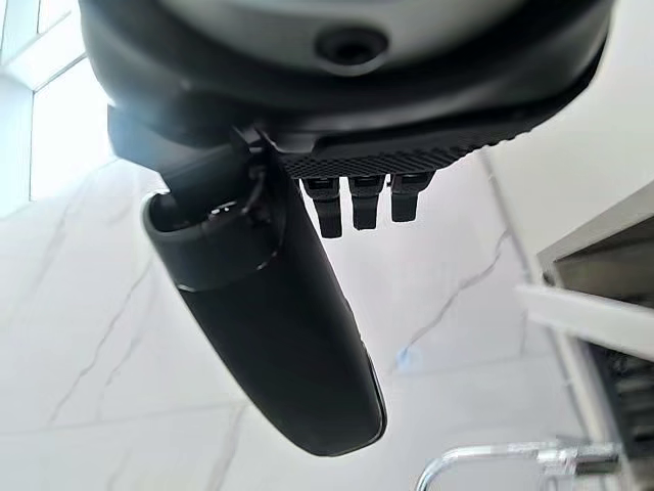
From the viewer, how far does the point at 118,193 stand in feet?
2.848

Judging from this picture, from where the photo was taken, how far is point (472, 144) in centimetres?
6.1

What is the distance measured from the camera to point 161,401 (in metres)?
0.727

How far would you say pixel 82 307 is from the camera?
0.861m

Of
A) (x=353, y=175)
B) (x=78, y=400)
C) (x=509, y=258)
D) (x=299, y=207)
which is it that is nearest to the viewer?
(x=299, y=207)

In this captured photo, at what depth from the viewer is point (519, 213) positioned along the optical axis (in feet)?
1.705

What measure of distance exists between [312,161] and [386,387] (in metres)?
0.643

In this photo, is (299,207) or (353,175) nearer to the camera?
(299,207)

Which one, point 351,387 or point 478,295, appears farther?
point 478,295

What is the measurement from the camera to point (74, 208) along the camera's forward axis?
0.939 m

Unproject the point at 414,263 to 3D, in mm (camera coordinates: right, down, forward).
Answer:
(184, 17, 635)

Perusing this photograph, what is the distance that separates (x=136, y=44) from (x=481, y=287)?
0.635 meters

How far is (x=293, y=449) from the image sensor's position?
0.594 metres

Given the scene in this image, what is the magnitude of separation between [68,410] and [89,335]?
20.0 cm

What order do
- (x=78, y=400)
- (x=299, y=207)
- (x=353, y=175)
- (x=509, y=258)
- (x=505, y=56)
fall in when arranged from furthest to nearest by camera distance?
(x=78, y=400), (x=509, y=258), (x=353, y=175), (x=299, y=207), (x=505, y=56)

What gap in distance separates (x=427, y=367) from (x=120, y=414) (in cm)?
74.8

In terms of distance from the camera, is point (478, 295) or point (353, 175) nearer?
point (353, 175)

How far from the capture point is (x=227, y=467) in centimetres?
64.5

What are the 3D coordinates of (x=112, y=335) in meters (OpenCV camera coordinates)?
(-0.556, 0.209, 0.808)

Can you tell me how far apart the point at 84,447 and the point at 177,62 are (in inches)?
42.37

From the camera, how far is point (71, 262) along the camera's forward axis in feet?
2.974

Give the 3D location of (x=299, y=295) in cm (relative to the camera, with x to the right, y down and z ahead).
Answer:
(-0.5, 0.8, 6.3)

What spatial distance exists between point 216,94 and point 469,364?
0.642 meters
